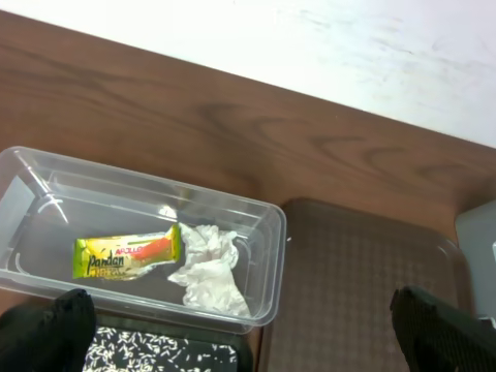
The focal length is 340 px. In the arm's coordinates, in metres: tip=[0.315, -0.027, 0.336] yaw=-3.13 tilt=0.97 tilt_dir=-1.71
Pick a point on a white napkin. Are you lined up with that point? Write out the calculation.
White napkin: pixel (205, 277)
Going straight down, the gripper lands at: (175, 352)
Gap right in the picture ≈ 0.025 m
Gap up in the picture ≈ 0.080 m
Picture right, in the arm's axes = (cos(yaw), sin(yaw)) = (cos(-3.13), sin(-3.13)) = (-1.000, -0.012)
Picture up, in the arm's axes = (-sin(yaw), cos(yaw)) = (0.012, -1.000)
Move = gap right × picture right + gap up × picture up = 0.025 × (-1.000, -0.012) + 0.080 × (0.012, -1.000) = (-0.024, -0.080) m
New position = tip + move = (0.315, -0.027) + (-0.024, -0.080) = (0.291, -0.107) m
Distance to move = √((-0.024)² + (-0.080)²) = 0.084 m
Lined up (within 0.02 m)? 0.084 ≥ 0.02, so no
